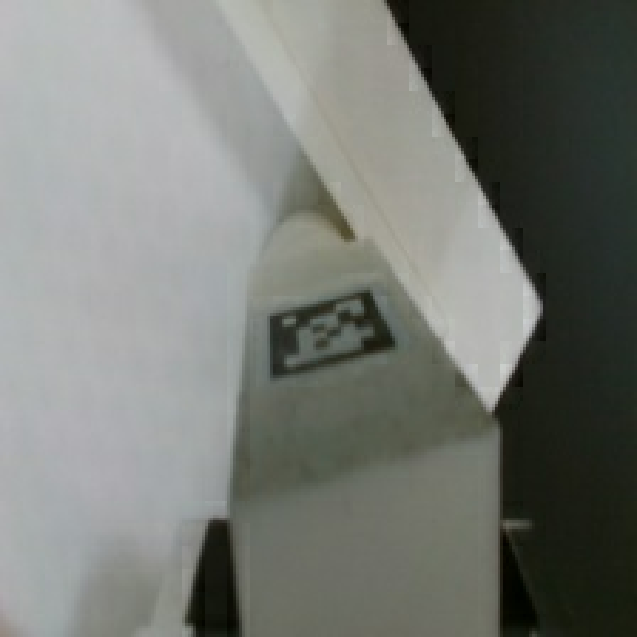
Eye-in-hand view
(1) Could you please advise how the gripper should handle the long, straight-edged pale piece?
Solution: Approach it slowly and press gently so that its edges aren't scratched or knocked.
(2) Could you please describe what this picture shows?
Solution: A pale gripper finger bearing a black-and-white square marker points towards a long, straight-edged white piece, with a white surface on the left and a dark area on the right.
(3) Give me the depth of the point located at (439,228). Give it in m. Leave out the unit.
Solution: 0.116
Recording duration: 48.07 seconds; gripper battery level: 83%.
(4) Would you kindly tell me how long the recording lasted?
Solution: 48.07 seconds
